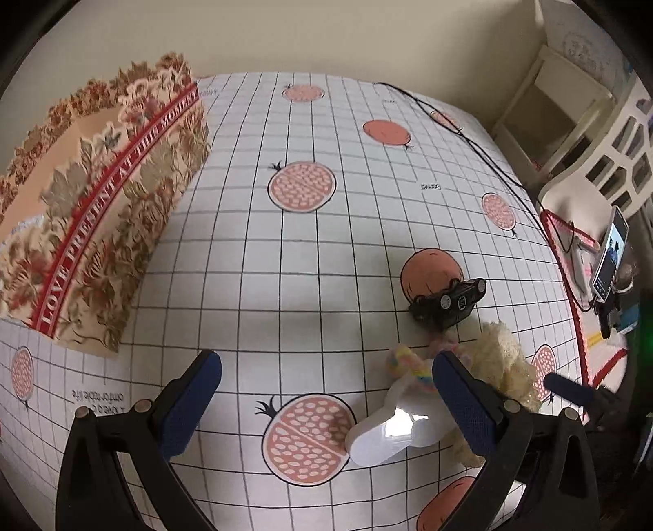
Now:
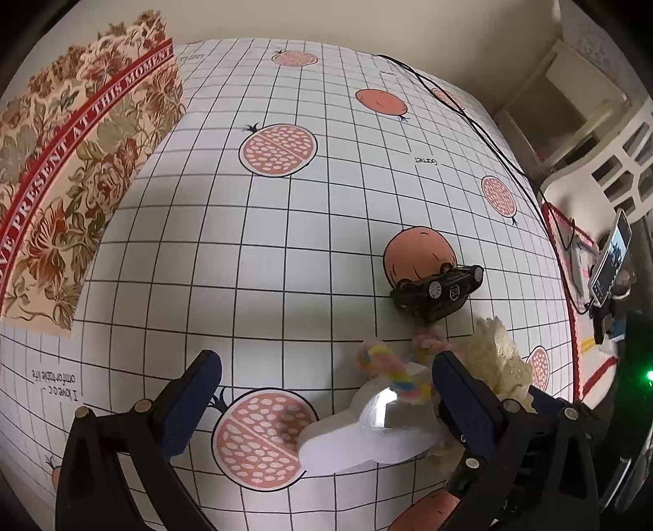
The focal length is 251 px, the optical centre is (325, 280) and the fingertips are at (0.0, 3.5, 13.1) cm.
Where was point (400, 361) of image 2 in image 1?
[422, 361]
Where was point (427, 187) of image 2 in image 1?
[434, 211]
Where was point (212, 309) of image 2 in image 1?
[258, 329]
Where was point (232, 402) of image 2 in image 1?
[280, 407]
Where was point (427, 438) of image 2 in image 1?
[448, 430]
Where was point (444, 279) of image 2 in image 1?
[453, 292]
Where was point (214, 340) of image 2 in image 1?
[261, 356]
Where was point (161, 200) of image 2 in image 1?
[201, 234]
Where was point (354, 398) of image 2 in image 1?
[386, 397]
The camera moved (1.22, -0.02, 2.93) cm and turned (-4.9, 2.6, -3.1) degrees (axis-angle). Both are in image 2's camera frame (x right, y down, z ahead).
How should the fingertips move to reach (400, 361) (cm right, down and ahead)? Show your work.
Match in image 1: (422, 361)
Lens distortion: too large to triangulate
Estimated depth: about 15.0 cm
Right of the camera: about 4.9 cm
Down from the camera: about 5.2 cm
From the fingertips = (right, down, depth) - fingertips = (4.9, 5.2, 15.0) - (0.0, 3.5, 13.1) = (4.9, 1.7, 1.9) cm
Between the fingers? no
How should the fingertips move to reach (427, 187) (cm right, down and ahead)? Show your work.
Match in image 1: (434, 211)
Lens distortion: too large to triangulate
Estimated depth: about 20.4 cm
Right of the camera: about 9.4 cm
Down from the camera: about -8.5 cm
From the fingertips = (right, down, depth) - fingertips = (9.4, -8.5, 20.4) - (0.0, 3.5, 13.1) = (9.4, -12.0, 7.3) cm
Between the fingers? no
